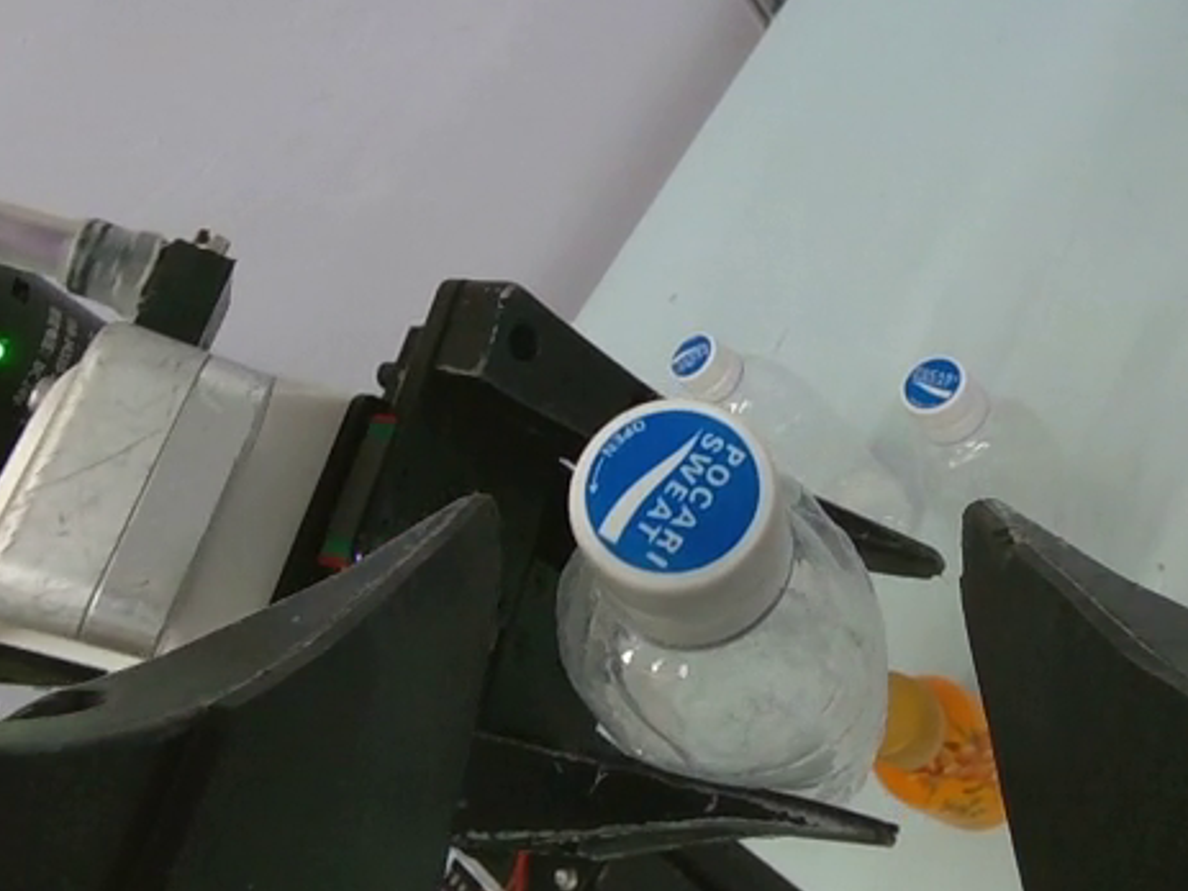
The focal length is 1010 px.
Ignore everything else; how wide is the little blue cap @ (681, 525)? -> 2.7 cm
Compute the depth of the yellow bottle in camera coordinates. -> The camera is 45.7 cm from the yellow bottle.
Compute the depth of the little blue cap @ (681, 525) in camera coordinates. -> Its depth is about 13.6 cm.
